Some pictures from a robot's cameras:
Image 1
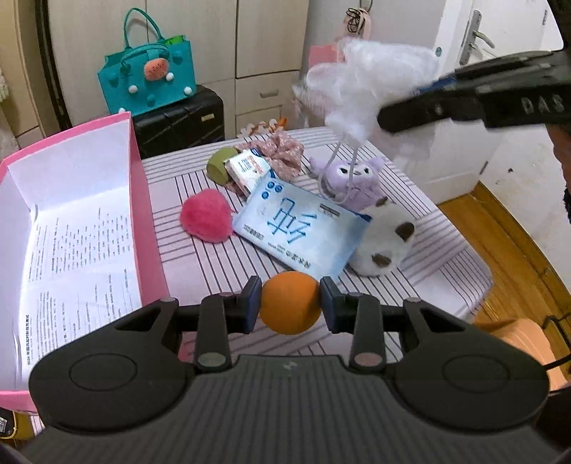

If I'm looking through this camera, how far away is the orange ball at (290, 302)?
I'd say 5.4 inches.
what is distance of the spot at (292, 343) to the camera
That's 8.5 inches.
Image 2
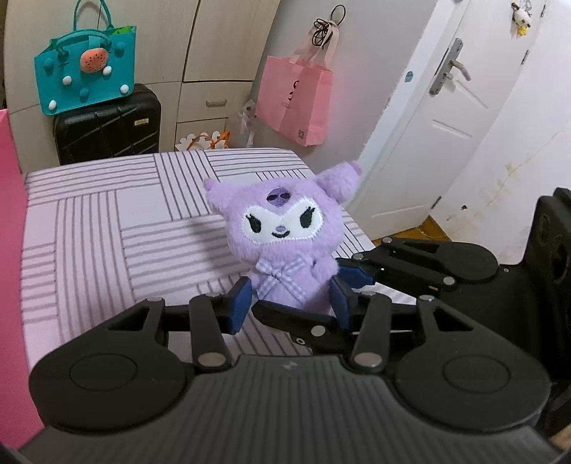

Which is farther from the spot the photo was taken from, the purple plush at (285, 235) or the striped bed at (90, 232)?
That's the striped bed.
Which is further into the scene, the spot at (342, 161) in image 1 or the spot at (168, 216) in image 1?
The spot at (342, 161) in image 1 is the more distant one.
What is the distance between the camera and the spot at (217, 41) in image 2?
31.6 inches, roughly.
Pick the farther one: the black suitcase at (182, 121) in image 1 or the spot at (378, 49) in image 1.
Probably the black suitcase at (182, 121) in image 1.
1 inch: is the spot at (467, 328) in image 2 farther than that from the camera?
yes
